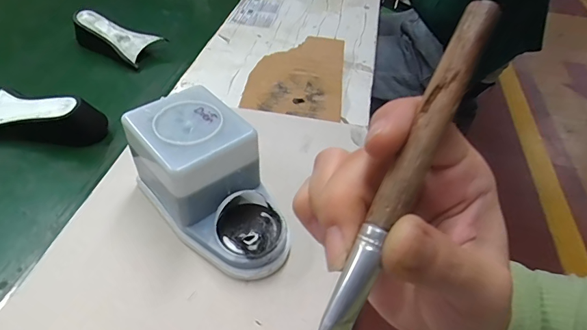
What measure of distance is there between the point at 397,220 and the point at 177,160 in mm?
263

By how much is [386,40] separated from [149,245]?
91.3 cm

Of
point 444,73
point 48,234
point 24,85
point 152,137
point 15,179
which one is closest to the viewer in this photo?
point 444,73

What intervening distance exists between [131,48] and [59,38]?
0.169 metres

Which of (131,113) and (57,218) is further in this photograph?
(57,218)

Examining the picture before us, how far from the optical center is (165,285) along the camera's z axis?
1.224ft

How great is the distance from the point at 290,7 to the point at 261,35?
136mm

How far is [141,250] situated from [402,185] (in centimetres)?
33.8

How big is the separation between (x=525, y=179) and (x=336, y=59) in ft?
4.822

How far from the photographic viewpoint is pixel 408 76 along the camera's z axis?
1.028 m

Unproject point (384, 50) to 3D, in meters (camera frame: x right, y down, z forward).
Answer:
(0.242, -0.306, 1.047)

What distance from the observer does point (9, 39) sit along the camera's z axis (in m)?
0.717

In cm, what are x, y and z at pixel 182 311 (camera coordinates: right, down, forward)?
(-10.1, 13.3, 35.8)

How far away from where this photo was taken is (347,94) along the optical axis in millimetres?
616

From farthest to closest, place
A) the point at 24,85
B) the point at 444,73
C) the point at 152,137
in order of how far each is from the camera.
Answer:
1. the point at 24,85
2. the point at 152,137
3. the point at 444,73

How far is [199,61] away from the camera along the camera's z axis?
656 mm

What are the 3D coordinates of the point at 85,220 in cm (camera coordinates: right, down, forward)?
(-21.7, 5.7, 40.9)

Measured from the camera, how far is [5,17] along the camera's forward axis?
0.787 metres

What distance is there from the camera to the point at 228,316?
35.7cm

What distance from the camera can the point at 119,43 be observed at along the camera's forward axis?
67.4 cm

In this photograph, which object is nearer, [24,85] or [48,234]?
[48,234]

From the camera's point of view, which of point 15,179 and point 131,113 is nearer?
point 131,113

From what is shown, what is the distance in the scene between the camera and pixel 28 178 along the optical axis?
1.564 feet
